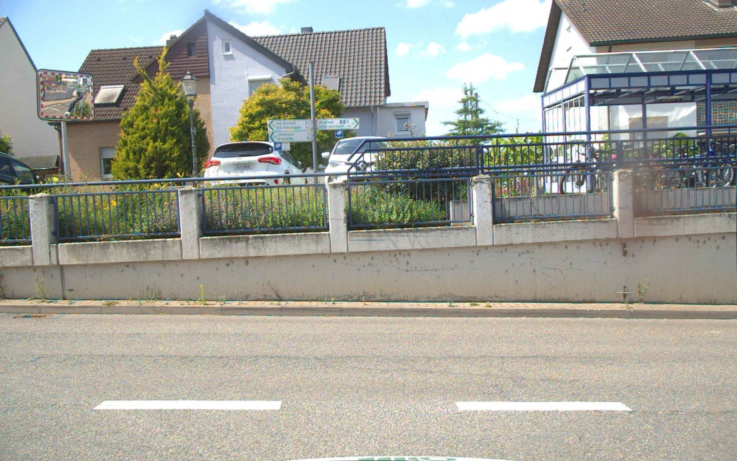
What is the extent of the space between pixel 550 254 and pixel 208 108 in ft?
78.1

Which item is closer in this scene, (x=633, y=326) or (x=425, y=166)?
(x=633, y=326)

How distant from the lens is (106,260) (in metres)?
10.6

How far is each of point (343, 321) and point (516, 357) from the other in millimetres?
3217

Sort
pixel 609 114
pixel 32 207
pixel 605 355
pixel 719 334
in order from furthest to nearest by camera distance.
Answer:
pixel 609 114, pixel 32 207, pixel 719 334, pixel 605 355

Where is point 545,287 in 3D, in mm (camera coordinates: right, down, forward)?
(3057, 1028, 11081)

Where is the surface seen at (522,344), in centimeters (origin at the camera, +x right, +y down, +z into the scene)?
(195, 147, 815)

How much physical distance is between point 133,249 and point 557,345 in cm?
709

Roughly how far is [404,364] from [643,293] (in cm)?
624

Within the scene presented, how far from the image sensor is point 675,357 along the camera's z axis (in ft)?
24.6

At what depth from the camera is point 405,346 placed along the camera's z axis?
7.88 meters

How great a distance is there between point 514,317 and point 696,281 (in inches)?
146

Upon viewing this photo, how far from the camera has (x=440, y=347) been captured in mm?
7790

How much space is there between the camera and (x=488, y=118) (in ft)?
173

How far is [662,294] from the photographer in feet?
37.0

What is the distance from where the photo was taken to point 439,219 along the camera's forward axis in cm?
1113

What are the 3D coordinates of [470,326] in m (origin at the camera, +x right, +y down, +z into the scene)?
(1.46, 1.44, 9.39)

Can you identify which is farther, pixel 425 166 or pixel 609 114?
pixel 609 114

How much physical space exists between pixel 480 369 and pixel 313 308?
4234 millimetres

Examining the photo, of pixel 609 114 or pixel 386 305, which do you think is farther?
pixel 609 114

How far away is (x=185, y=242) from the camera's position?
34.9ft

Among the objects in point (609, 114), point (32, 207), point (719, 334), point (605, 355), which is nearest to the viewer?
point (605, 355)

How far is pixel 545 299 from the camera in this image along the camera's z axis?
36.4 feet
